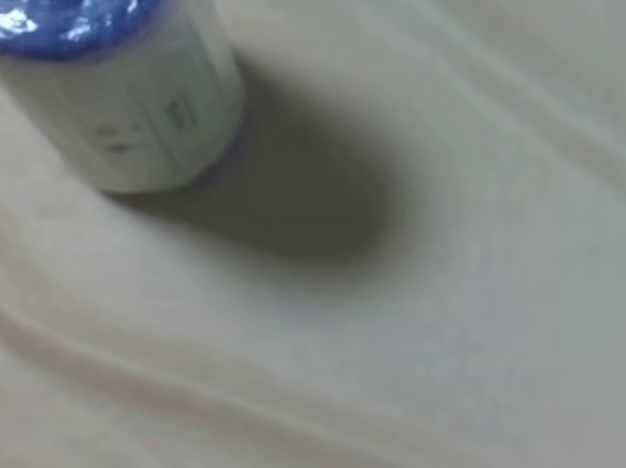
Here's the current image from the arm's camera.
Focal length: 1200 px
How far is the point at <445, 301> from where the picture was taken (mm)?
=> 365
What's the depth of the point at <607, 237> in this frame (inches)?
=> 14.4
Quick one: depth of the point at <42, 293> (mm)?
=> 376
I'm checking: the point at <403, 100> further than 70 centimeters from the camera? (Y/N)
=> N.
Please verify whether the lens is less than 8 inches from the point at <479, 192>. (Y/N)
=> N.
